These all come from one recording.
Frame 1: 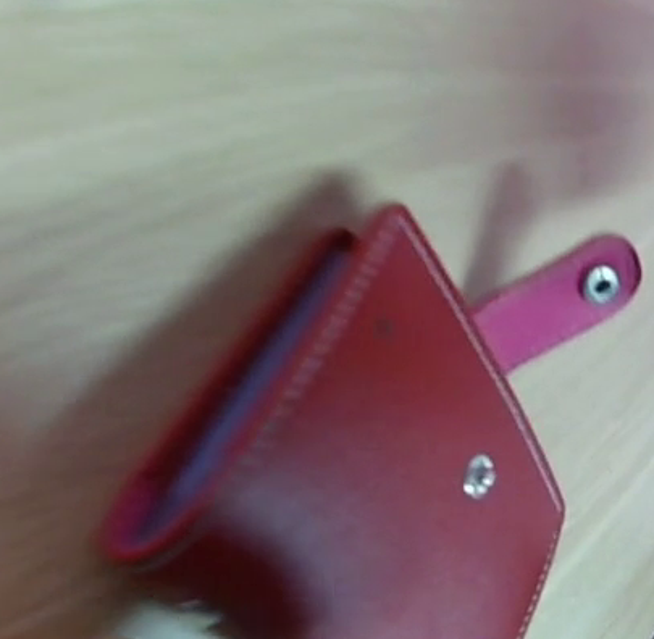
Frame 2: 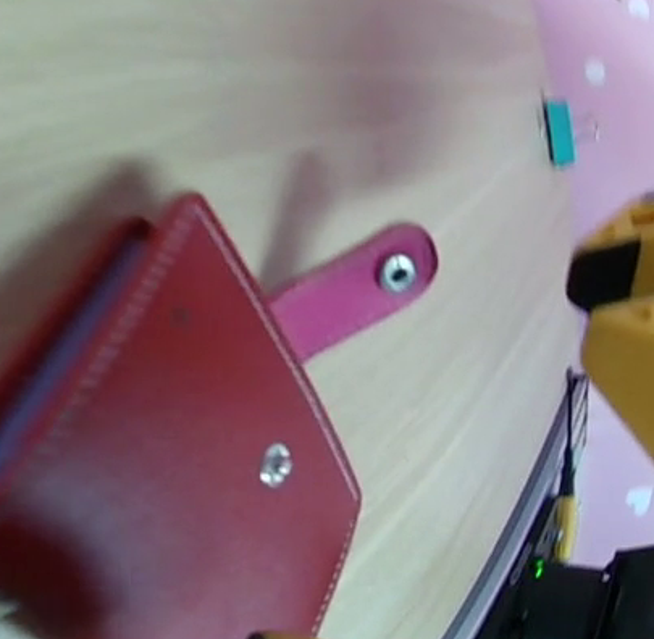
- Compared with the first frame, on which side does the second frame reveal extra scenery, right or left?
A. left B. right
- B. right
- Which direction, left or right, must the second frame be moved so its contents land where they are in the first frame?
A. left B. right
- B. right
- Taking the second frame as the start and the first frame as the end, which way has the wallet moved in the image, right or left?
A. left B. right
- B. right
